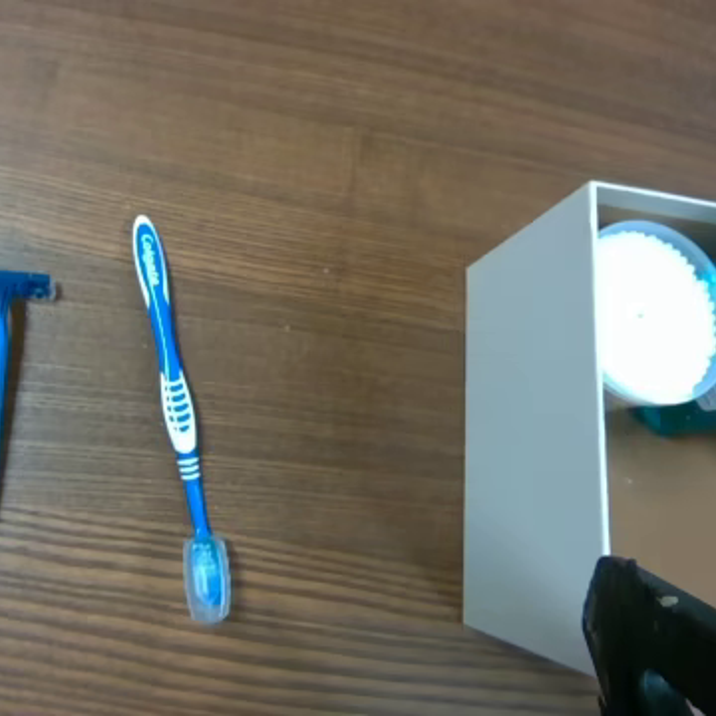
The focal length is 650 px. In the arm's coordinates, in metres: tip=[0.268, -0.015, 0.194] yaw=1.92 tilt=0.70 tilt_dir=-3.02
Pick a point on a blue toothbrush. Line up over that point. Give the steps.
Blue toothbrush: at (205, 557)
Where the gripper would land: (190, 534)
Offset right in the picture ≈ 0.006 m
Offset up in the picture ≈ -0.009 m
Picture right, in the arm's axes = (cos(yaw), sin(yaw)) = (cos(1.92), sin(1.92)) = (-0.342, 0.940)
Picture up, in the arm's axes = (-sin(yaw), cos(yaw)) = (-0.940, -0.342)
Move = offset right · picture right + offset up · picture up = 0.006 · (-0.342, 0.940) + (-0.009) · (-0.940, -0.342) = (0.006, 0.009) m
Goal = tip + move = (0.268, -0.015) + (0.006, 0.009) = (0.274, -0.006) m
Distance to move = √(0.006² + 0.009²) = 0.011 m
Lined up to begin with (within 0.02 m)? 0.011 < 0.02, so yes
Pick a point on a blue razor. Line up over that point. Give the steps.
Blue razor: at (6, 285)
Where the gripper would land: (190, 534)
Offset right in the picture ≈ -0.086 m
Offset up in the picture ≈ 0.108 m
Picture right, in the arm's axes = (cos(yaw), sin(yaw)) = (cos(1.92), sin(1.92)) = (-0.342, 0.940)
Picture up, in the arm's axes = (-sin(yaw), cos(yaw)) = (-0.940, -0.342)
Move = offset right · picture right + offset up · picture up = -0.086 · (-0.342, 0.940) + 0.108 · (-0.940, -0.342) = (-0.072, -0.118) m
Goal = tip + move = (0.268, -0.015) + (-0.072, -0.118) = (0.196, -0.133) m
Distance to move = √((-0.072)² + (-0.118)²) = 0.138 m
Lined up to begin with (within 0.02 m)? 0.138 ≥ 0.02, so no
